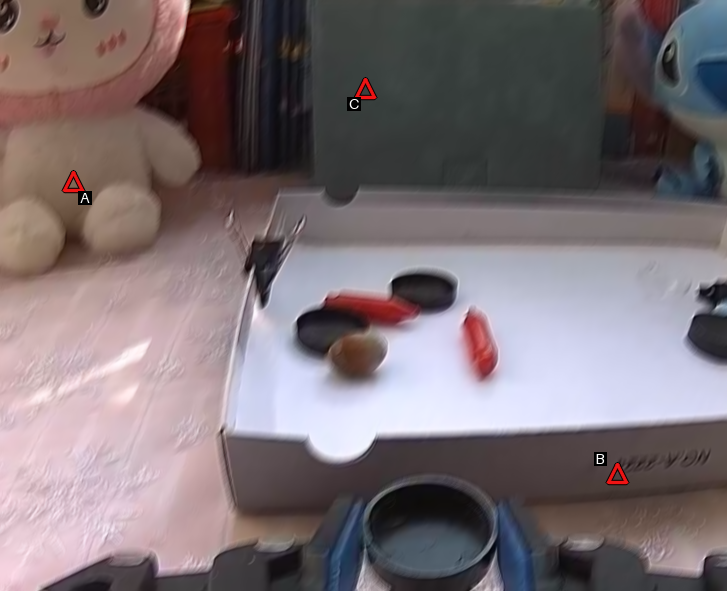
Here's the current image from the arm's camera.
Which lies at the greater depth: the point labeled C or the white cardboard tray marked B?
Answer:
The point labeled C
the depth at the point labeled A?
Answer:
39.6 centimeters
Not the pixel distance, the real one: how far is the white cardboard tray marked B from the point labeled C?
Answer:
33.5 centimeters
